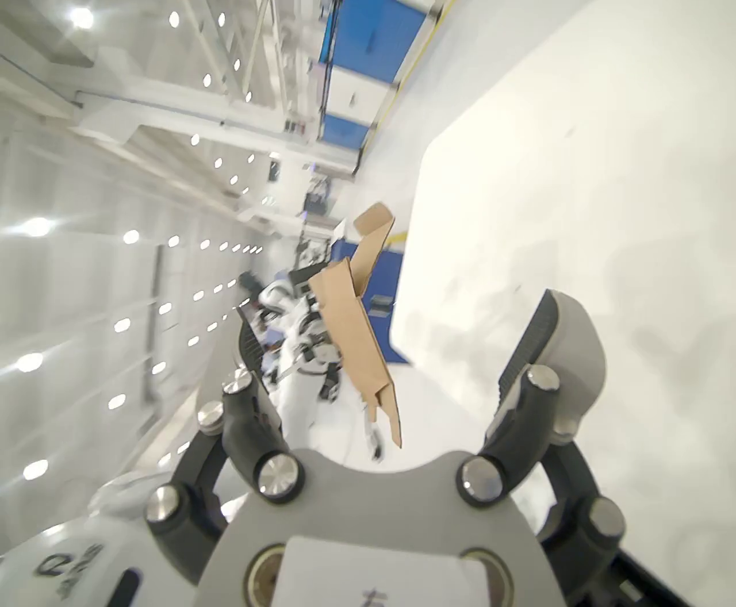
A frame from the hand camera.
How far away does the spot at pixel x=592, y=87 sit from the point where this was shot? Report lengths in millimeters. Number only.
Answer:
323
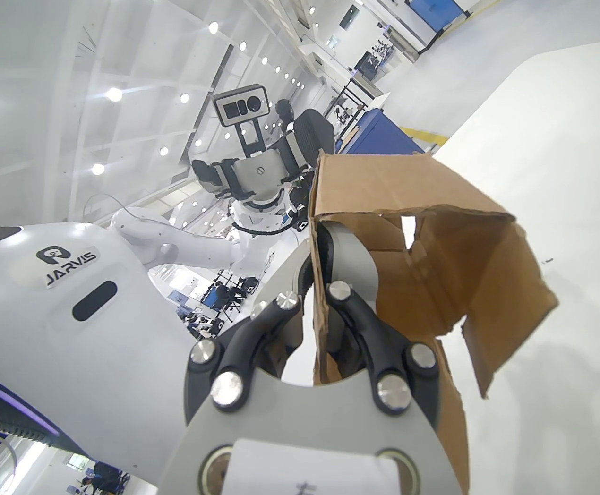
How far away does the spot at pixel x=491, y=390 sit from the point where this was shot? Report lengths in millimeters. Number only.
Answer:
238
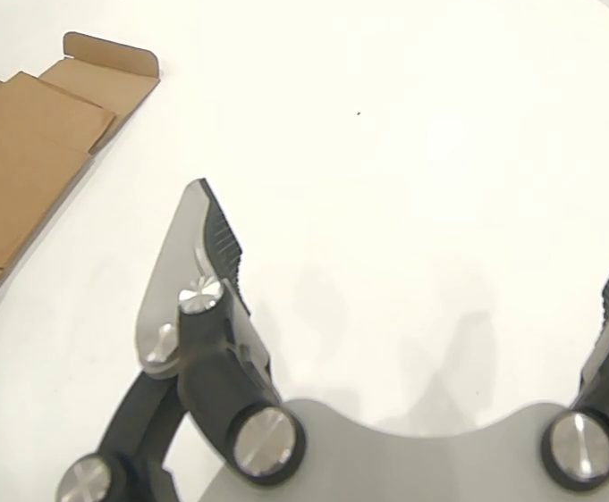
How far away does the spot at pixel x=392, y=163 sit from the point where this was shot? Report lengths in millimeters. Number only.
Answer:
299
